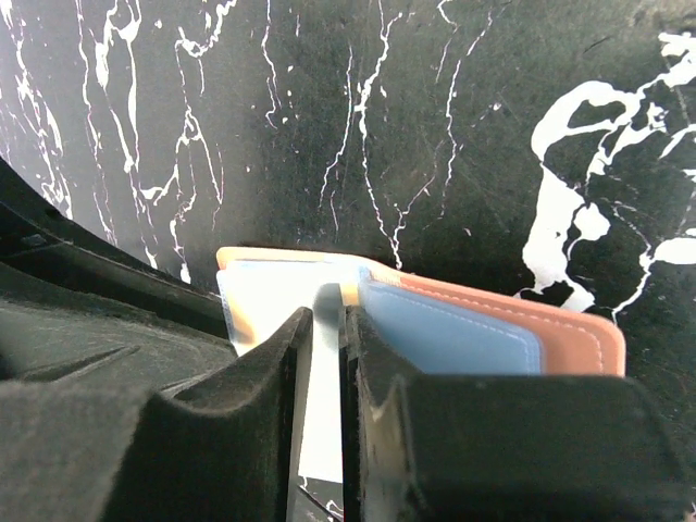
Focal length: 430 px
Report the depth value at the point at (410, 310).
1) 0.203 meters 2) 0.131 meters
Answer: 2
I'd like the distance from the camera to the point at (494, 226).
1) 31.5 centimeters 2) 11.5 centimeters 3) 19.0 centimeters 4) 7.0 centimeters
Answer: 2
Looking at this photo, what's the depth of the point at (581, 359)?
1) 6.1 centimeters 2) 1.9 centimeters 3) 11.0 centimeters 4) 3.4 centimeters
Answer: 3
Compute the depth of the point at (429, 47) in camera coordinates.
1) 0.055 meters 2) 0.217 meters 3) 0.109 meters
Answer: 3
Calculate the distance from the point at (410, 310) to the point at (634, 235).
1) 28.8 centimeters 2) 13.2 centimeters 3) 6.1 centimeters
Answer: 3
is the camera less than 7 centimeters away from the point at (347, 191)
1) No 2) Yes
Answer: 1
